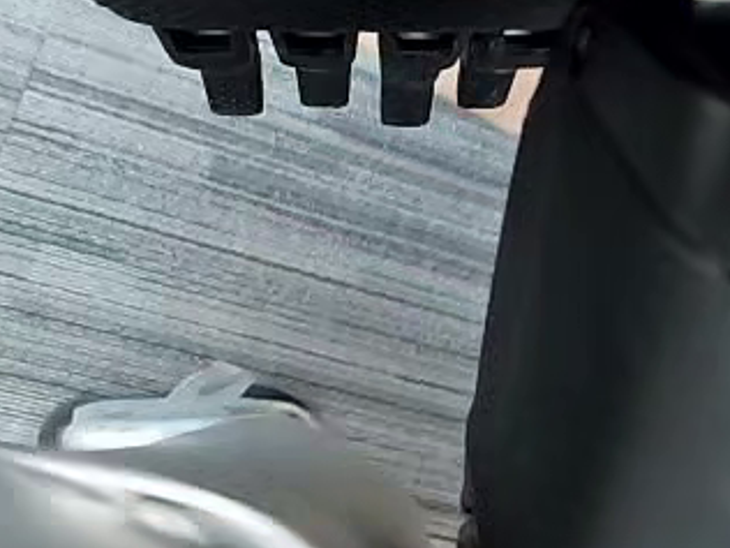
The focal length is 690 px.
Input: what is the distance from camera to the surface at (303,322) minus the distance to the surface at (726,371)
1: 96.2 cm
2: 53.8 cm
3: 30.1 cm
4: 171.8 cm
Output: 2
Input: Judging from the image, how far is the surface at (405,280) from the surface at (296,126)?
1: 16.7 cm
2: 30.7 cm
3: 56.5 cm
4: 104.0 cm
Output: 1
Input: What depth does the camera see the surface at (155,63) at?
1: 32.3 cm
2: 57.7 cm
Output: 2
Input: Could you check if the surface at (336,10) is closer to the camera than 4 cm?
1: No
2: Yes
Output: 1
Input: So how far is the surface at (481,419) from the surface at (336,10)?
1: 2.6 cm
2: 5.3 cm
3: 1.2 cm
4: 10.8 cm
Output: 2
